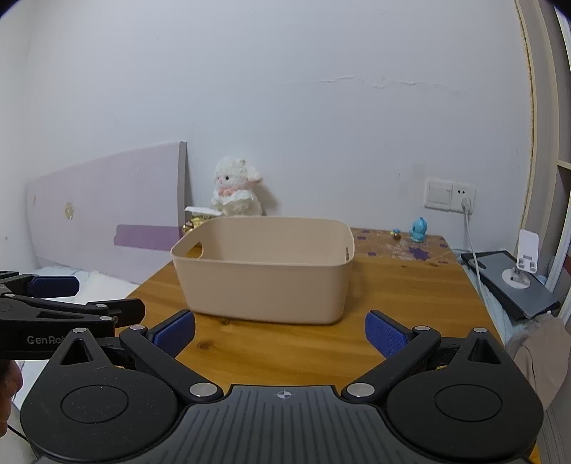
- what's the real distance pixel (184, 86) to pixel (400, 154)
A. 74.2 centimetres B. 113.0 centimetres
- A
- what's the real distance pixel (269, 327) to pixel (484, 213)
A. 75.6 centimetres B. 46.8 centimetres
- A
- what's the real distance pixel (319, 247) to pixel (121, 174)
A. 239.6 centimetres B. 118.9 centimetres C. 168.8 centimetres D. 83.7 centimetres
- D
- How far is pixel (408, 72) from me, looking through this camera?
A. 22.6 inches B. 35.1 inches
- A
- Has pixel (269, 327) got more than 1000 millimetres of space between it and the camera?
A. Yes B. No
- B
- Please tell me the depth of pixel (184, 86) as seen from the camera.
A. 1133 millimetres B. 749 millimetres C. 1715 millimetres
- B
